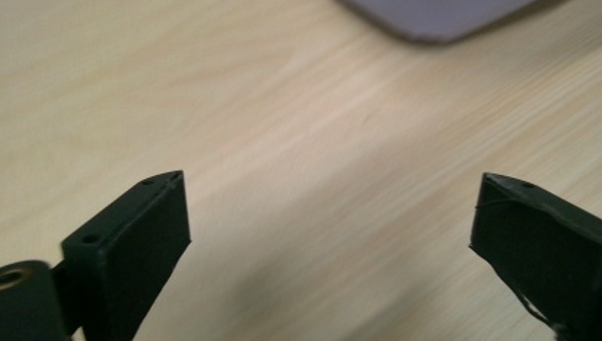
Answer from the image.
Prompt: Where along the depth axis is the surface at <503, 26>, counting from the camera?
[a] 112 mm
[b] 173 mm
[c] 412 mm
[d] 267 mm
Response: b

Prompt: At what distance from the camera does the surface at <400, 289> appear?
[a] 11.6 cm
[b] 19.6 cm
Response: a

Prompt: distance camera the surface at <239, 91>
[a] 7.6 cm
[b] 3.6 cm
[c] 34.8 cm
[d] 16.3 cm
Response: d

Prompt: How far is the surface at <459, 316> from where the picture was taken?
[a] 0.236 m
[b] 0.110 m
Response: b

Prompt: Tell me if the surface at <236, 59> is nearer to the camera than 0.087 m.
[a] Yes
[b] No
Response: b

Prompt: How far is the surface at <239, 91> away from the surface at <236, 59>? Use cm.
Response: 2.3 cm

